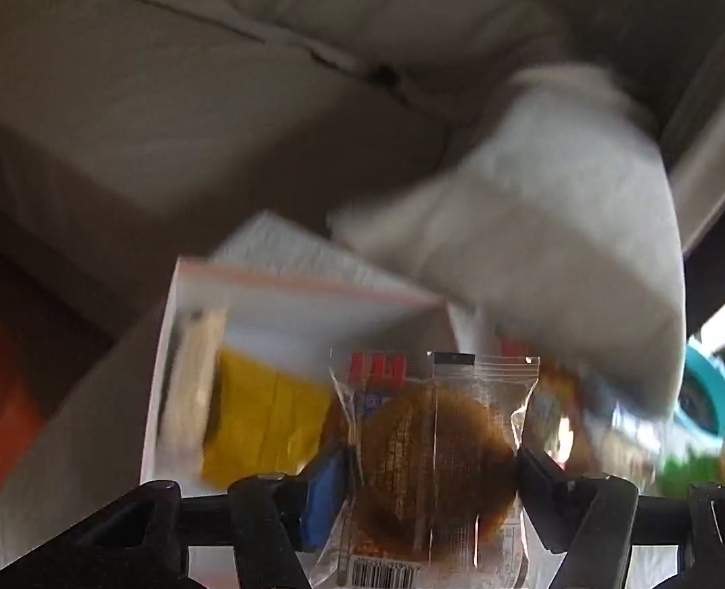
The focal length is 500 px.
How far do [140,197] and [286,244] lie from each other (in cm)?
23.8

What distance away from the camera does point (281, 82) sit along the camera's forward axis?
77.6 centimetres

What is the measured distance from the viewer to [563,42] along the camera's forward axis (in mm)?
787

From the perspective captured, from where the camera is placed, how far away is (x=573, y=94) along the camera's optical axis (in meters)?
0.627

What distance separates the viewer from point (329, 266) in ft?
1.423

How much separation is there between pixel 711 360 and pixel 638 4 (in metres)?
1.038

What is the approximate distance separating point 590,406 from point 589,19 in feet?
2.736

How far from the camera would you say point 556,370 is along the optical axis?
422 mm

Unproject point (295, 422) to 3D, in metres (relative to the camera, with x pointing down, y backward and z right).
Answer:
(0.079, -0.304, -0.043)

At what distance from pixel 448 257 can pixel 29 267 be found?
0.772 metres

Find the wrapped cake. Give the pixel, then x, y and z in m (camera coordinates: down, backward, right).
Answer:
[435,474], at (0.045, -0.120, 0.018)

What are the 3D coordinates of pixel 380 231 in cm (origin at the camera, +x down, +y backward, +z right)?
(-5.4, -42.7, 1.5)

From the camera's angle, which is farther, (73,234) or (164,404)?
(73,234)

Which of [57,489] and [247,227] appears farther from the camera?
[247,227]

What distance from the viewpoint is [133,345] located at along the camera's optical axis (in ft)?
1.074

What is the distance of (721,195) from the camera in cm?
59.3

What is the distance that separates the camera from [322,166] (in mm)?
657

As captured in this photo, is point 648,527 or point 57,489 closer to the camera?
point 648,527
